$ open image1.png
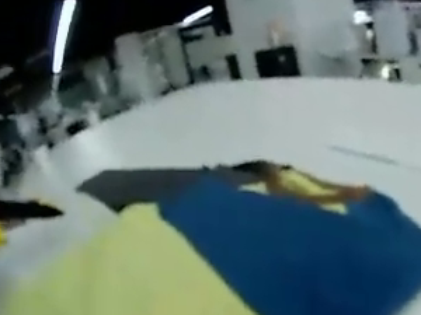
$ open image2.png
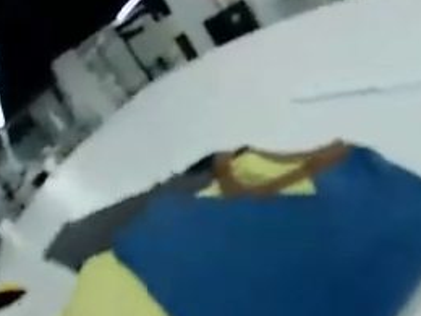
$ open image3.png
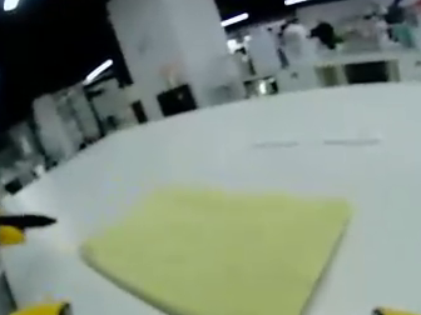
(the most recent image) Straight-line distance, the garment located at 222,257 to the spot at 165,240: 10.4 centimetres.
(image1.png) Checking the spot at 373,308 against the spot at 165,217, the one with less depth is the spot at 373,308.
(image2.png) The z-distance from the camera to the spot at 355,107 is 30.1 centimetres.
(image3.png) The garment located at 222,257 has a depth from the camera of 28.0 centimetres.
